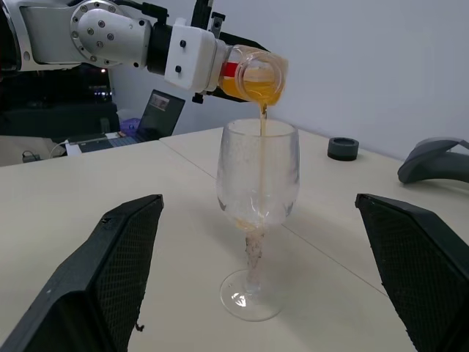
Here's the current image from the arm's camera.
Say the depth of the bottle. 233 millimetres.
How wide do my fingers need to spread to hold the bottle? 55 millimetres.
